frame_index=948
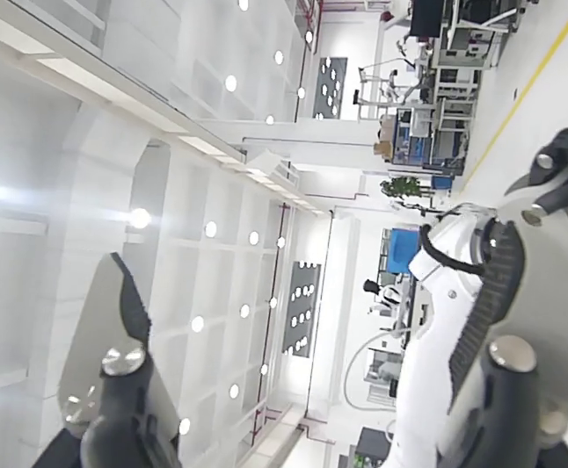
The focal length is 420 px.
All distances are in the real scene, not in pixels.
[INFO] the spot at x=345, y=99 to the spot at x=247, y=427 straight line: 562 centimeters
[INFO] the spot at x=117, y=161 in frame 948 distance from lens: 400 centimeters
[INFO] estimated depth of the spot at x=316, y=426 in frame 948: 694 centimeters
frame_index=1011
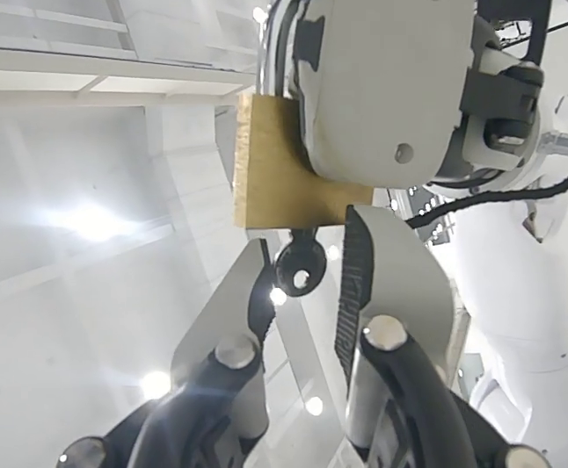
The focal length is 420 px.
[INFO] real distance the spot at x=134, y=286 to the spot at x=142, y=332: 42 centimeters
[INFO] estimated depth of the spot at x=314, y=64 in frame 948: 722 centimeters
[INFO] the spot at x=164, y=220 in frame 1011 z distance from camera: 418 centimeters
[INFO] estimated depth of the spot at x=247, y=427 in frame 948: 681 centimeters
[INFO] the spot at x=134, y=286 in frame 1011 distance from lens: 383 centimeters
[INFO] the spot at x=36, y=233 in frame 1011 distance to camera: 333 centimeters
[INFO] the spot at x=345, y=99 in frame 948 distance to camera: 695 centimeters
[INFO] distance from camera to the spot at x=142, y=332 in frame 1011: 381 centimeters
